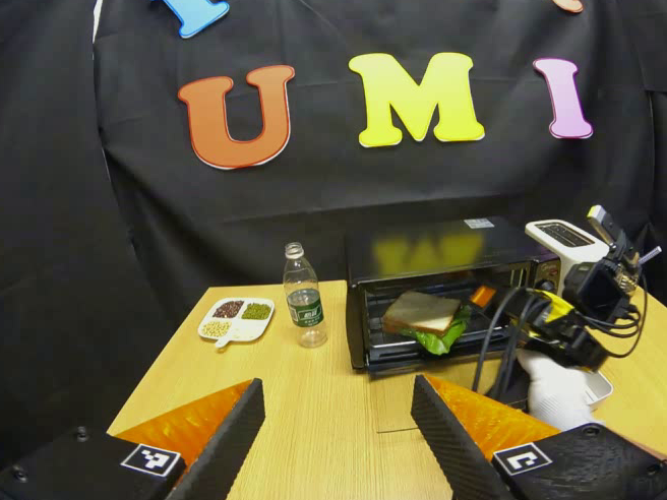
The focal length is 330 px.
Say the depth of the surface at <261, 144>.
about 79.2 cm
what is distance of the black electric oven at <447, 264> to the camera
about 43.9 cm
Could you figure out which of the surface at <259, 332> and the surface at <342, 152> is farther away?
the surface at <342, 152>
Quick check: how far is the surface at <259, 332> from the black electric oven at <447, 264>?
about 38.7 cm
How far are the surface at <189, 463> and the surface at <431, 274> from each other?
about 39.3 cm
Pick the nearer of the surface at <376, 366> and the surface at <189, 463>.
the surface at <189, 463>
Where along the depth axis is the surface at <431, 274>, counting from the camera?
about 42.0 cm
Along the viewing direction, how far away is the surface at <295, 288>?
about 54.8 cm
